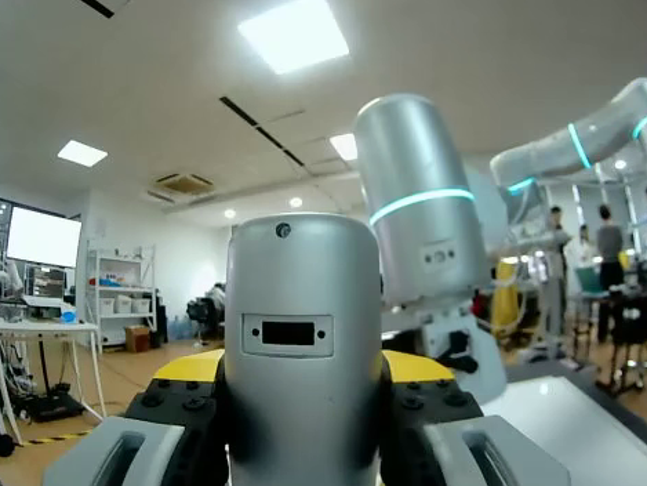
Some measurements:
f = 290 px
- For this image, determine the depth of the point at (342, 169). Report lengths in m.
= 4.067
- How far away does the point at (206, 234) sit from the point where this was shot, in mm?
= 5658
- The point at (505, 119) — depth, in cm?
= 266.4
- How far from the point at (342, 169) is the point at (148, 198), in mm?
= 3319
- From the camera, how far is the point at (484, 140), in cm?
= 317.7
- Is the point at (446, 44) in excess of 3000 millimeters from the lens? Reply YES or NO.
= NO
